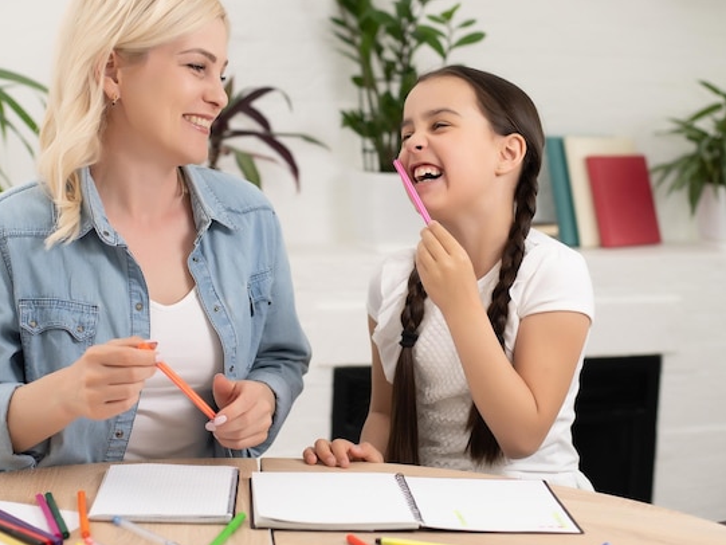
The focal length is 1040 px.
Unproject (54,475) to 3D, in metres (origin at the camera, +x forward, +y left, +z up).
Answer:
(1.28, 0.38, -0.25)

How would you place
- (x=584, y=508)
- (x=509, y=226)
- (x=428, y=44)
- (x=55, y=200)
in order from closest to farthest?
(x=584, y=508) < (x=55, y=200) < (x=509, y=226) < (x=428, y=44)

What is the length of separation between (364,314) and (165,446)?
1.12 metres

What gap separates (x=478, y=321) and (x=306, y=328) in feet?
3.69

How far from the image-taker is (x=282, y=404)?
1546 mm

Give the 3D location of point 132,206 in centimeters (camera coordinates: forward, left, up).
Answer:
(154, 34, 10)

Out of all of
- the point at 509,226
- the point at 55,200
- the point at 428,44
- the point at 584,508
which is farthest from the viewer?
the point at 428,44

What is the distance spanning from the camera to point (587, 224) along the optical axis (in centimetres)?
290

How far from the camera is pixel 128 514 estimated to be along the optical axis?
113 cm

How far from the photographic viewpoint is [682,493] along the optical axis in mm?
2969

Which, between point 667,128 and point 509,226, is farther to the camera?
point 667,128

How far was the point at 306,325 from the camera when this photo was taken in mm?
2573

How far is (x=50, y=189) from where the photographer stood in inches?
58.3

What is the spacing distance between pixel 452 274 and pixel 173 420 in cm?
46

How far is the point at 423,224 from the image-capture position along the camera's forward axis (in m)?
2.60

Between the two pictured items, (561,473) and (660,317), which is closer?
(561,473)

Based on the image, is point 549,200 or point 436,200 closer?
point 436,200

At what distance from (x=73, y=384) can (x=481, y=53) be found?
6.32ft

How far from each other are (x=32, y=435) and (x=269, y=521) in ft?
1.22

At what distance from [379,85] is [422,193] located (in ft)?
3.82

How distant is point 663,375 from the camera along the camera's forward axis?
291cm

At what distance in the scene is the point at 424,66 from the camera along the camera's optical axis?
2.79 meters

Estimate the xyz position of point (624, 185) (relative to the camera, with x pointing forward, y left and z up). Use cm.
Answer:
(293, -74, 24)
